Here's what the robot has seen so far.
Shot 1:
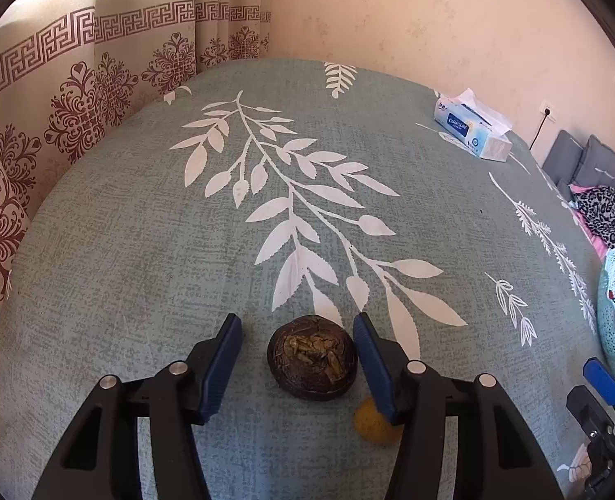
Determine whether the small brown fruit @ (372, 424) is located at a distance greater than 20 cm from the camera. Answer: no
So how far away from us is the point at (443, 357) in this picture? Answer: around 12.3 cm
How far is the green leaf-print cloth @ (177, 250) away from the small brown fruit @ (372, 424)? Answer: around 14.1 cm
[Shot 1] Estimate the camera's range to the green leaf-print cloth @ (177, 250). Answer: around 14.1 cm
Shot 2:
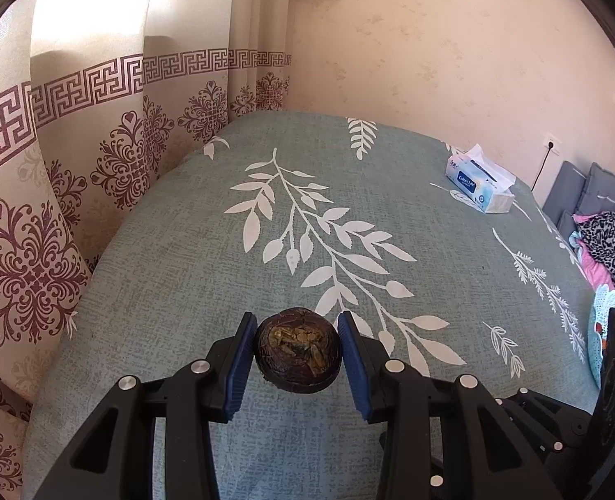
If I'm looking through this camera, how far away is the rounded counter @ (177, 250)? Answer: around 20.6 cm
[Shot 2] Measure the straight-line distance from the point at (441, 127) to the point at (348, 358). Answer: around 125.9 cm
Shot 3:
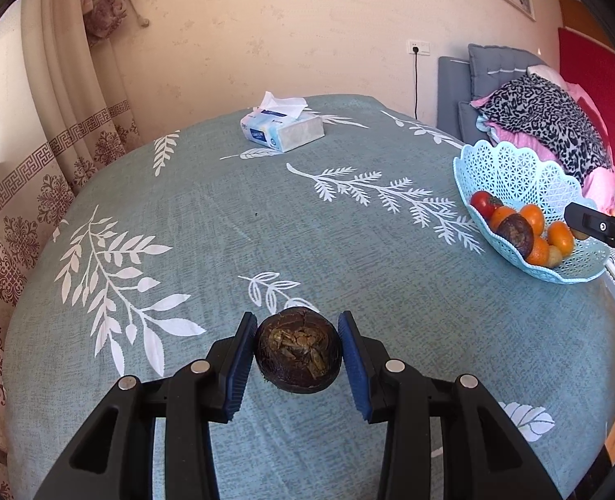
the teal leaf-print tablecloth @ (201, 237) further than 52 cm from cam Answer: no
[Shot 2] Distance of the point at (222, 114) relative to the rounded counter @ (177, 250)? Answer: around 39.0 cm
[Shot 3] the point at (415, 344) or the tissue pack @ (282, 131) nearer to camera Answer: the point at (415, 344)
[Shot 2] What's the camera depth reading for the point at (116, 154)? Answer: around 21.9 cm
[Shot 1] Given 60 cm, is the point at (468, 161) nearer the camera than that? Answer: yes
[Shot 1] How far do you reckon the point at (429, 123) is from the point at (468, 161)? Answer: around 10.2 cm
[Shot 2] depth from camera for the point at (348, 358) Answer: around 9.6 cm
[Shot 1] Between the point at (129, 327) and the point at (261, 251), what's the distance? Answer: around 9.0 cm
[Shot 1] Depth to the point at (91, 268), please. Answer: around 11.3 cm
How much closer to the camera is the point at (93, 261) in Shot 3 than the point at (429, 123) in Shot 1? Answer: 8.8 cm
